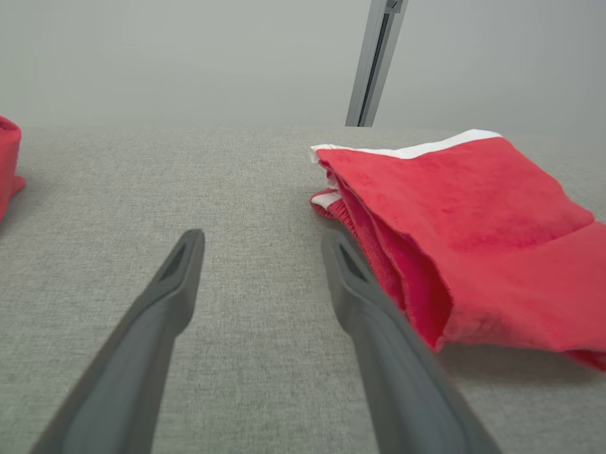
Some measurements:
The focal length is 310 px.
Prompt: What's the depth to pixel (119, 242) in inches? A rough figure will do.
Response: Pixel (119, 242) sits about 7 in away.

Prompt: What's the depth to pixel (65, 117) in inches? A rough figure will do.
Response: Pixel (65, 117) sits about 24 in away.

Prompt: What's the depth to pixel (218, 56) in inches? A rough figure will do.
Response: Pixel (218, 56) sits about 23 in away.

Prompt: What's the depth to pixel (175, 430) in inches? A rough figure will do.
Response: Pixel (175, 430) sits about 5 in away.

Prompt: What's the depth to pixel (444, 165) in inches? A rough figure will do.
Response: Pixel (444, 165) sits about 9 in away.

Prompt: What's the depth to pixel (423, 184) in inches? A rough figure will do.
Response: Pixel (423, 184) sits about 8 in away.

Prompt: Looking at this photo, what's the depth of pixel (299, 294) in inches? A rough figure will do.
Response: Its depth is about 7 in.

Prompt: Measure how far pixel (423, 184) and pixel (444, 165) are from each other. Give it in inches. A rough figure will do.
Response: Looks like 1 in.

